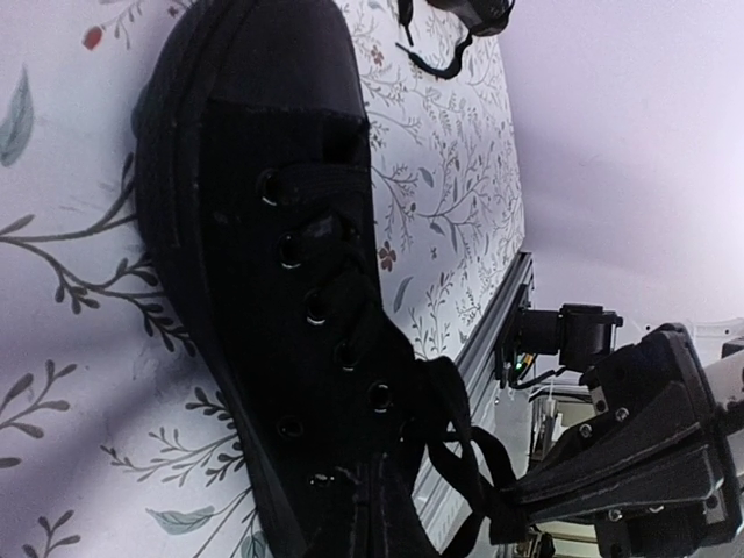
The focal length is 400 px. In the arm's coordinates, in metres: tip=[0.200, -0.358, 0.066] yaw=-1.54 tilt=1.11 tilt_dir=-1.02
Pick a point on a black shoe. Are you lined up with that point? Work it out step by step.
Black shoe: pixel (484, 18)
Where the gripper would land if lowered straight down: (307, 456)
Gap right in the image: about 0.269 m
Gap up in the image: about 0.321 m
Image right, in the arm's axes = (cos(yaw), sin(yaw)) = (cos(-1.54), sin(-1.54)) = (0.031, -1.000)
Image up, in the arm's axes = (-sin(yaw), cos(yaw)) = (1.000, 0.031)
Move = gap right * image right + gap up * image up = 0.269 * (0.031, -1.000) + 0.321 * (1.000, 0.031) = (0.329, -0.259) m
New position = tip + move = (0.200, -0.358) + (0.329, -0.259) = (0.529, -0.617) m
Length of the move = sqrt(0.329^2 + (-0.259)^2) = 0.419 m
Lined up (within 0.02 m)? 0.419 >= 0.02, so no
